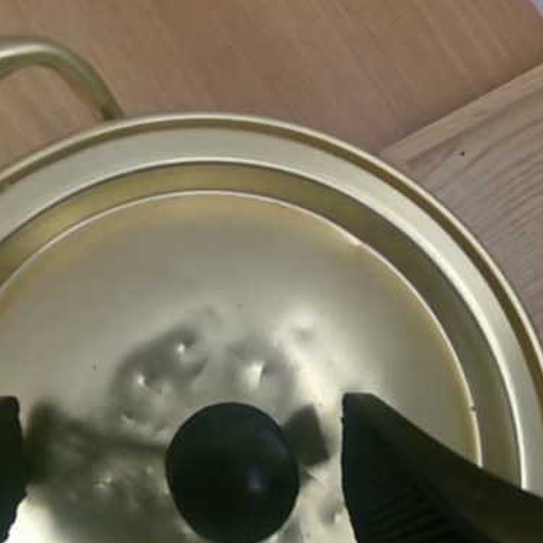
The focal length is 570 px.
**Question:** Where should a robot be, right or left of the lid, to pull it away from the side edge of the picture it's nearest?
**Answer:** right

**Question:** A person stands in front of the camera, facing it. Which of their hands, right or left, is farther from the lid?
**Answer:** left

